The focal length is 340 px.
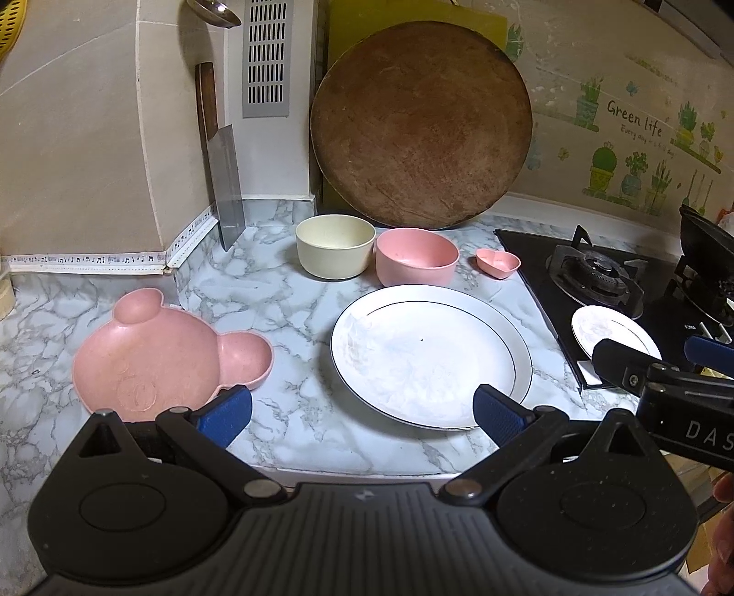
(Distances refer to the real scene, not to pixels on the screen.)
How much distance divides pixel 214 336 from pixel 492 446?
29.1 centimetres

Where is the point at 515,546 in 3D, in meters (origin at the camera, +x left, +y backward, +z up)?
(-0.025, -0.042, -0.040)

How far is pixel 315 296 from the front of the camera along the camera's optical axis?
0.44m

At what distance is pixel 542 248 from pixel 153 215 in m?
0.65

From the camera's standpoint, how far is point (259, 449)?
0.868 feet

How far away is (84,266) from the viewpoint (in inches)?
14.63

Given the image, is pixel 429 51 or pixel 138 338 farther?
pixel 429 51

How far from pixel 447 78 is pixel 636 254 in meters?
0.63

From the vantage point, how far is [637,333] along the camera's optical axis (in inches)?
14.98

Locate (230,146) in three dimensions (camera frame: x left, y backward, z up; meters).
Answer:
(0.215, -0.483, 0.255)

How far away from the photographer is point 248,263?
49.8 centimetres

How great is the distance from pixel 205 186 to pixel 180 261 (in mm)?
143

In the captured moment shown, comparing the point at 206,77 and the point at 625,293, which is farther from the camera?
the point at 625,293

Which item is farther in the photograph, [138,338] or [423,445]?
[138,338]

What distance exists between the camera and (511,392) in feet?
1.00

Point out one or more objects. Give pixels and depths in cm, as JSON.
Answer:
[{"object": "heart dish", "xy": [498, 262], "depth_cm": 53.6}, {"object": "large plate", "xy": [431, 358], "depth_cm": 35.1}, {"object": "round board", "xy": [420, 124], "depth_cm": 49.2}, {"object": "bear-shaped dish", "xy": [161, 353], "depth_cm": 33.0}, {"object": "countertop", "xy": [285, 294], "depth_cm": 44.2}]

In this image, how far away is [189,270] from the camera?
1.375ft

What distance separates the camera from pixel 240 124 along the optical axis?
494 millimetres
